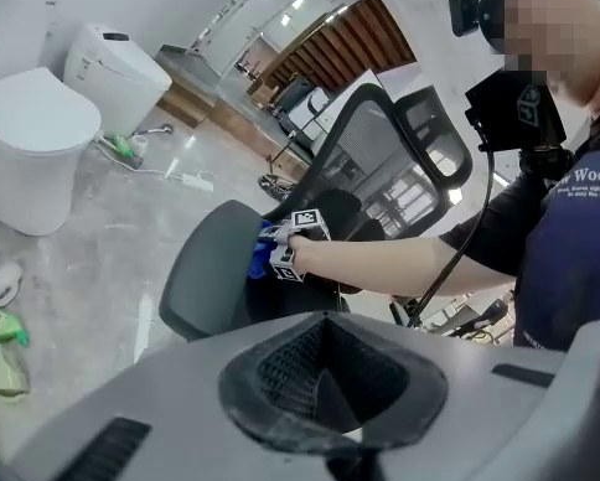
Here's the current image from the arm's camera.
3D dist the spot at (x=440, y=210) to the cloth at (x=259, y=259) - 617 millimeters.
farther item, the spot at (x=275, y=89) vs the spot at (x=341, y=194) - The spot at (x=275, y=89).
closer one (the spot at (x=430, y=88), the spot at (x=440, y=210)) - The spot at (x=430, y=88).
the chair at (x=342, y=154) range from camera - 437 millimeters.
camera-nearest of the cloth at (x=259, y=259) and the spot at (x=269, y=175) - The cloth at (x=259, y=259).
